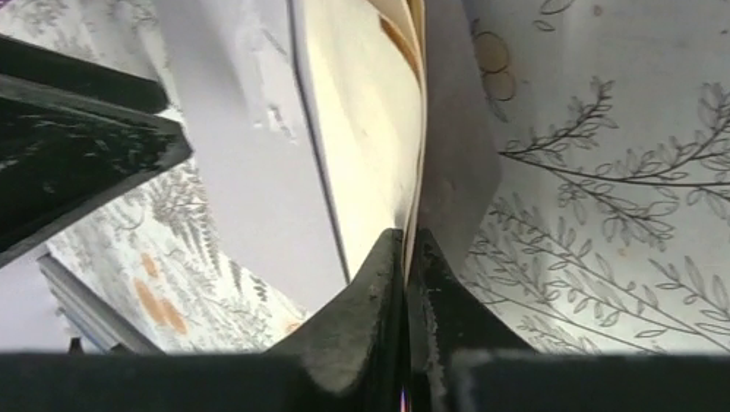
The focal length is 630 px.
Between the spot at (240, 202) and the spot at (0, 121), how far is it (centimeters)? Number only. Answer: 11
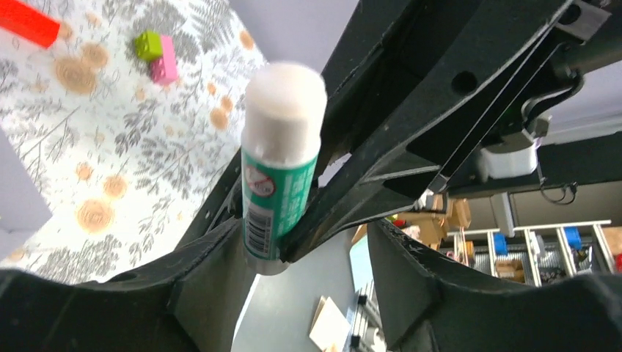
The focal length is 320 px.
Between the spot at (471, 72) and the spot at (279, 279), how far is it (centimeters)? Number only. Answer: 57
